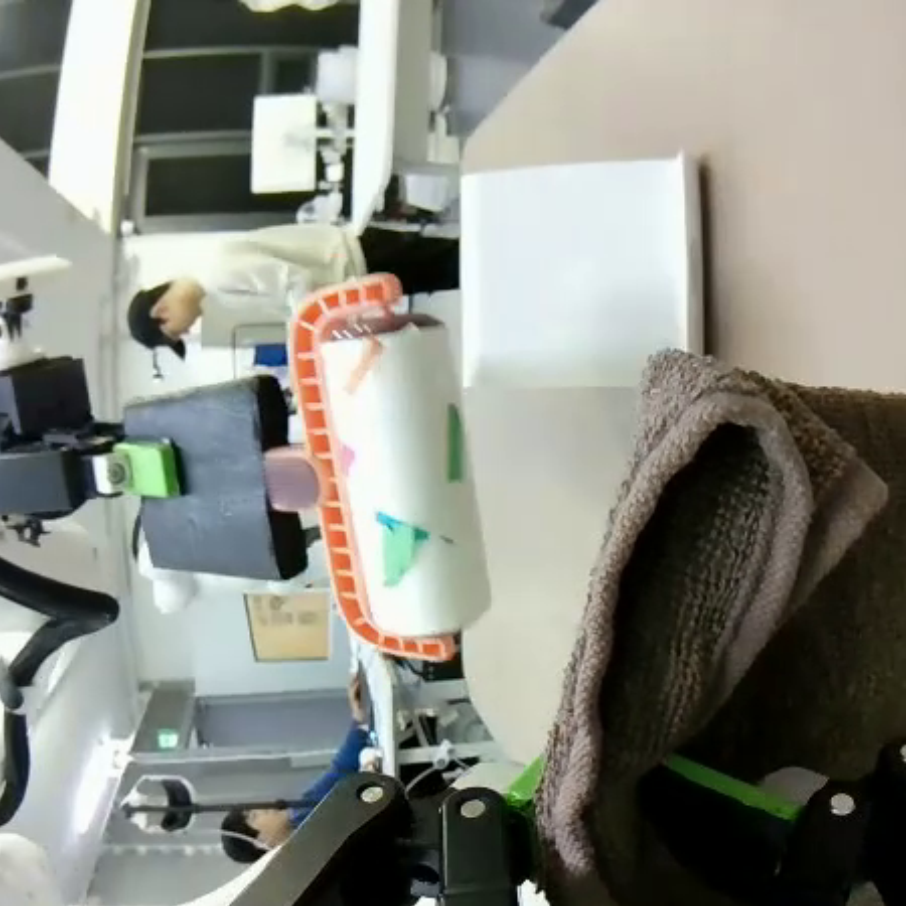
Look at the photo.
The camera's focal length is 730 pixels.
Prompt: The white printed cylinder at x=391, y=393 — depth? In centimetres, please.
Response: Approximately 21.8 centimetres.

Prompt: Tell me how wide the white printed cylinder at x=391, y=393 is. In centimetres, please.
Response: Roughly 4.1 centimetres.

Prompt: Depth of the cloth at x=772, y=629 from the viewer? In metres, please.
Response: Estimated at 0.109 metres.

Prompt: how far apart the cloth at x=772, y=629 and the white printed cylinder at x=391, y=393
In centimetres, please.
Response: Straight line: 14.1 centimetres.

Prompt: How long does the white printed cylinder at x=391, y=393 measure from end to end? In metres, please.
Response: 0.102 metres or so.

